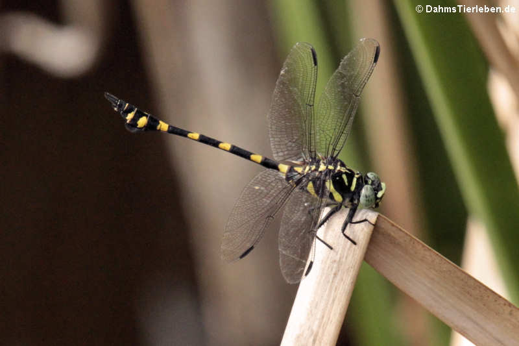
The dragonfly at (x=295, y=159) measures 68 millimetres across.
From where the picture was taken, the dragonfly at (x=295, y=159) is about 175 millimetres away.
